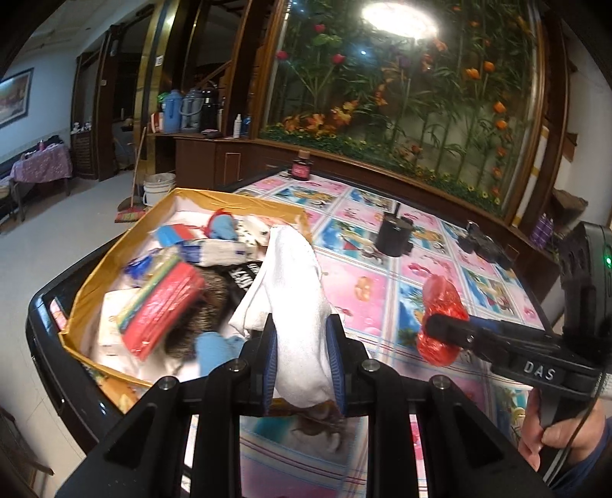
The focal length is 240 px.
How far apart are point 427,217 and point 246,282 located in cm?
61.7

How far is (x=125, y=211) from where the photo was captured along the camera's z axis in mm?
1707

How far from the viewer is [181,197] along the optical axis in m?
0.35

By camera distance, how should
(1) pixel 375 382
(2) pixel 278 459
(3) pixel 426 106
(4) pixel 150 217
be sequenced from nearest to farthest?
1. (1) pixel 375 382
2. (2) pixel 278 459
3. (4) pixel 150 217
4. (3) pixel 426 106

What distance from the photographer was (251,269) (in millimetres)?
227

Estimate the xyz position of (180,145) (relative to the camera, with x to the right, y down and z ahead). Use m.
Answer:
(-0.910, -0.836, 1.422)

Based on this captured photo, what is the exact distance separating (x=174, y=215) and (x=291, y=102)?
1.35 meters

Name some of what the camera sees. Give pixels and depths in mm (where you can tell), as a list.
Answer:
- red plastic bag (439, 309): 157 mm
- yellow box (95, 276)
- white cloth (294, 292): 127 mm

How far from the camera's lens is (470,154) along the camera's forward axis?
1.08 meters

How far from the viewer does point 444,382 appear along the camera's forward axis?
6.4 cm

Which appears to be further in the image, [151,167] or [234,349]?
[151,167]

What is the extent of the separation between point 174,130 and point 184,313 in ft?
6.14

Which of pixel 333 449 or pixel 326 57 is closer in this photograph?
pixel 333 449

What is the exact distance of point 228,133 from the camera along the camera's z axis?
1.45 m

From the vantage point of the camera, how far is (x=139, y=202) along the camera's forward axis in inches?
71.62

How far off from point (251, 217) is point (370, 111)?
126.9cm

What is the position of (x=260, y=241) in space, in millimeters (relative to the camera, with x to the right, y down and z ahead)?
(-56, -23, 301)

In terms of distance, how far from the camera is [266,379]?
76 millimetres
